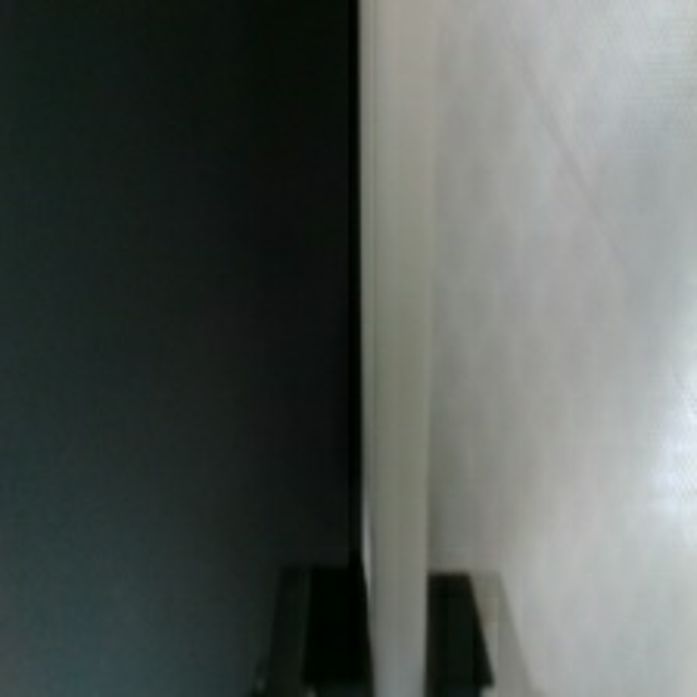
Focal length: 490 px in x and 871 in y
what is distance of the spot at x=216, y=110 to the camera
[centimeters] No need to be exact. 9 centimeters.
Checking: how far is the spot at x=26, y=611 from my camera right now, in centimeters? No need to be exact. 10 centimeters.
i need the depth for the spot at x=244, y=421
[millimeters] 98 millimeters.
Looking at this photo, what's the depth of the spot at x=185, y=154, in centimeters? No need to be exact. 9 centimeters.
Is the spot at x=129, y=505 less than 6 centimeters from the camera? No.
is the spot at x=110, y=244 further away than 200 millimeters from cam No.
